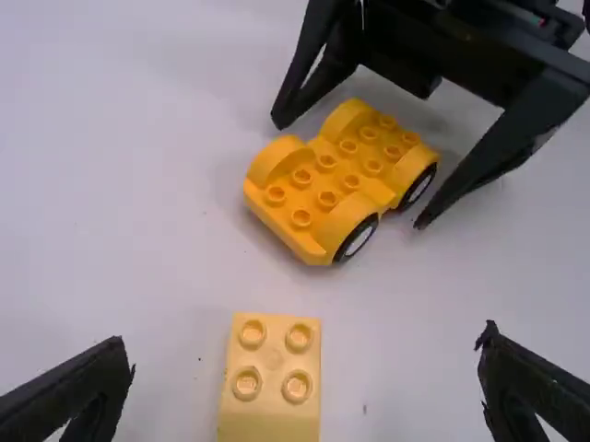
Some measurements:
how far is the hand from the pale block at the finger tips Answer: 29 mm
